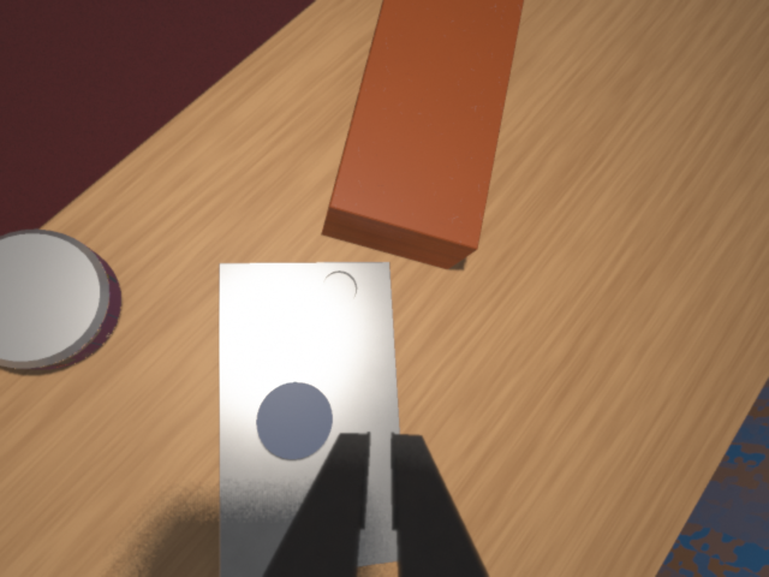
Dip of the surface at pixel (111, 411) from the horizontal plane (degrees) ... 0 degrees
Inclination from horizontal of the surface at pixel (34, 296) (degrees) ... 0 degrees
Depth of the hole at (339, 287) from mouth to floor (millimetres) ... 7 millimetres
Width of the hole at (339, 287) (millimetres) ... 24 millimetres
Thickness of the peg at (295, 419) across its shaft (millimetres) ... 48 millimetres
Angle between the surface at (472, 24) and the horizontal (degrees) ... 0 degrees
